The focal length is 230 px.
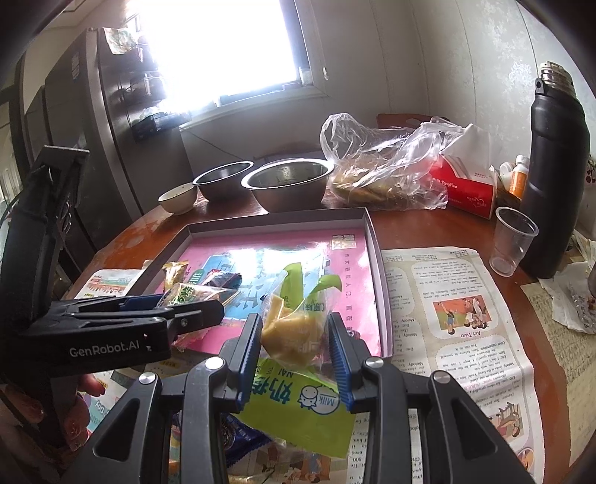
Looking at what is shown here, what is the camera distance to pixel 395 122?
2.988 feet

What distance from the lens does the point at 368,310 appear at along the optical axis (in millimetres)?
207

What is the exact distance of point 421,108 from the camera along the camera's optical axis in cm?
98.7

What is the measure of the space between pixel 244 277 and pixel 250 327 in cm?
18.1

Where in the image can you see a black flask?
[555,179]

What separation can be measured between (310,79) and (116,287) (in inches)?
52.72

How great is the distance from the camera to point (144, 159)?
86.2 centimetres

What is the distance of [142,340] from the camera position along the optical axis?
0.080 metres

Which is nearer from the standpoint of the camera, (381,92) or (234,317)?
(234,317)

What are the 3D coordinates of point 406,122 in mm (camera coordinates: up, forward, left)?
(699, 902, -560)

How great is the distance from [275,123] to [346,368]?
1363mm

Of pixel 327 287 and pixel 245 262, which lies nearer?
pixel 327 287

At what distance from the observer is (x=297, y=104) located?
107.3 centimetres

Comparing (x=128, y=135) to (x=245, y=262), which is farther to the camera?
(x=128, y=135)

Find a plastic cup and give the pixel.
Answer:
(512,238)

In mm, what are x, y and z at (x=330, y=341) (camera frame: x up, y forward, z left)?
(-40, 108, -17)

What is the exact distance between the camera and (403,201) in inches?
14.20

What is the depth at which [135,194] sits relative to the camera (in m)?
0.832

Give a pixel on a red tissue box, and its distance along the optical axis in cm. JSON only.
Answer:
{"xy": [466, 186], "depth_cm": 30.8}

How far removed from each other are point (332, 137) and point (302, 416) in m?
0.371
